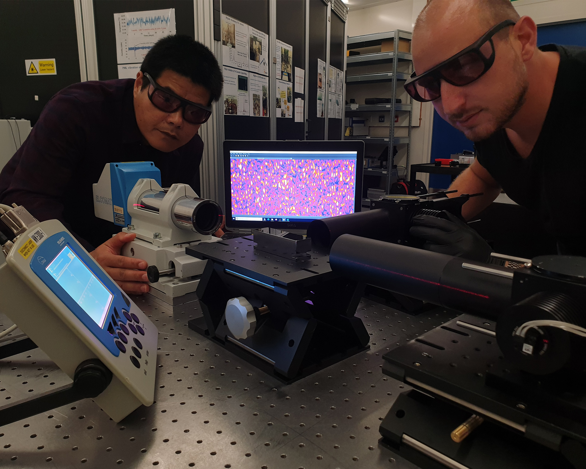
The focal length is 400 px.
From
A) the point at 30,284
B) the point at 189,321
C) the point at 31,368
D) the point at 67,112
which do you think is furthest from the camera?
the point at 67,112

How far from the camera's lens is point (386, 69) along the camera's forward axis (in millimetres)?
5484

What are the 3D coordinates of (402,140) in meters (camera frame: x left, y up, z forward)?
(-1.49, 1.28, 5.38)

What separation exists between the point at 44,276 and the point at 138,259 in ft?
1.89

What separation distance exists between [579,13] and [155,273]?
17.3 ft

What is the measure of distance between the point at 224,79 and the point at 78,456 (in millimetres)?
1923

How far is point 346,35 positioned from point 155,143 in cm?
341

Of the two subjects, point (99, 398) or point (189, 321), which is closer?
point (99, 398)

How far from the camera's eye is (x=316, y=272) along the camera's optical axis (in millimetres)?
673

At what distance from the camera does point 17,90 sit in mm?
2182

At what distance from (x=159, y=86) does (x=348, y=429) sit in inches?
46.2

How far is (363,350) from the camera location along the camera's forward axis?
0.79 metres

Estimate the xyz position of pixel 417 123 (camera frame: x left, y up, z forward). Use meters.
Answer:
(-1.73, 1.54, 5.50)

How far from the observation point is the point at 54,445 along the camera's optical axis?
538 millimetres

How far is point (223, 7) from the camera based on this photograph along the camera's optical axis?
6.59 ft

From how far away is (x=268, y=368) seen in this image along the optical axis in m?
0.71

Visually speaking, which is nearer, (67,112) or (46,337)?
(46,337)

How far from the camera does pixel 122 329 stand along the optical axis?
2.13 ft

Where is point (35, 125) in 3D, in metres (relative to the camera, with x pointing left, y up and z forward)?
(0.90, 0.38, 1.39)

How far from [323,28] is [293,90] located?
86 cm

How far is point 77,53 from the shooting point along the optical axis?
2029mm

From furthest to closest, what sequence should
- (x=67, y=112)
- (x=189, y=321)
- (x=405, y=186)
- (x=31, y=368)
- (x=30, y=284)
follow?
(x=405, y=186)
(x=67, y=112)
(x=189, y=321)
(x=31, y=368)
(x=30, y=284)

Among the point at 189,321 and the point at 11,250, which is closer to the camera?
the point at 11,250
